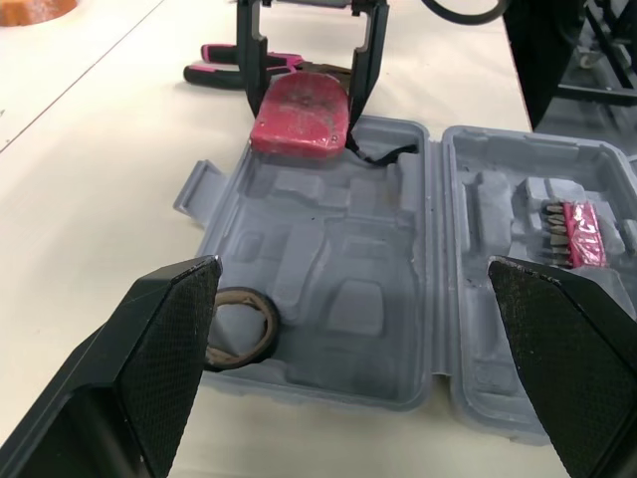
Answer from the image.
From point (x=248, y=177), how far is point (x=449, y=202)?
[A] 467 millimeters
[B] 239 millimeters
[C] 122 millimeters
[C]
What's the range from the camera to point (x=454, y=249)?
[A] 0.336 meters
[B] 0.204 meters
[B]
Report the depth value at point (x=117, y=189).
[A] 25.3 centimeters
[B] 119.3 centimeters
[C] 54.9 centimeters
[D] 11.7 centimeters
[A]
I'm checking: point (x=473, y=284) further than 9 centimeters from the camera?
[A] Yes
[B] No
[A]
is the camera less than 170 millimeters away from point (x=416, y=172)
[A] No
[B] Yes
[A]
